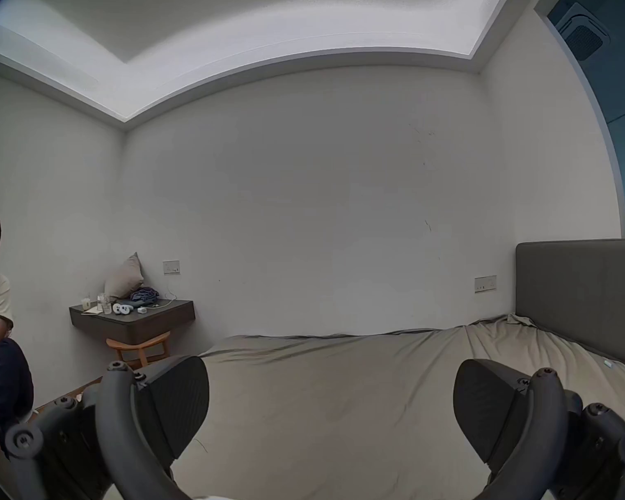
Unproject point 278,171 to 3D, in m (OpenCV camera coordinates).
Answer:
(-0.224, -0.501, 1.444)

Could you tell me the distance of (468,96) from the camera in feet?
3.951

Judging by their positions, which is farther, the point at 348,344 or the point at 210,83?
the point at 210,83

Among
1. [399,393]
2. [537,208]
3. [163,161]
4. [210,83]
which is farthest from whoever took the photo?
[163,161]

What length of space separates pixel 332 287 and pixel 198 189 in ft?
3.857

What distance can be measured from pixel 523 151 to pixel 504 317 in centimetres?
110.3

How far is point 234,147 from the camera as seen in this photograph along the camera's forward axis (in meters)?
1.499

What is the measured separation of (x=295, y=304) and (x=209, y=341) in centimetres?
74.1

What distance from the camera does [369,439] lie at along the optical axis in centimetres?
50.7

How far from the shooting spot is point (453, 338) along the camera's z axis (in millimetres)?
1079

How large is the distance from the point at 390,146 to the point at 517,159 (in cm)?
89.0

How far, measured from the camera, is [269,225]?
4.766ft

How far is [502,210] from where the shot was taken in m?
1.187

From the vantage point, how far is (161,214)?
1610mm

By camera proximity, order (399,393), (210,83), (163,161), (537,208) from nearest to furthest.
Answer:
(399,393)
(537,208)
(210,83)
(163,161)

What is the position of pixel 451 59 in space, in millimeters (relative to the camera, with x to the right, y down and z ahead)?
(978, -1412, 1121)

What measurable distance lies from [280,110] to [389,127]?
0.758 metres

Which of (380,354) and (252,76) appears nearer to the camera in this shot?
(380,354)

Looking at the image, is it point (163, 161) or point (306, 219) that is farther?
point (163, 161)

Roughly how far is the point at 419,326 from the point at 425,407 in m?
0.760

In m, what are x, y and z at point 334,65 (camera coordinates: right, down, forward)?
(0.128, -1.350, 1.362)

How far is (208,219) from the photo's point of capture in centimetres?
153.0

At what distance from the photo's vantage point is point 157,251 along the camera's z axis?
5.298 ft
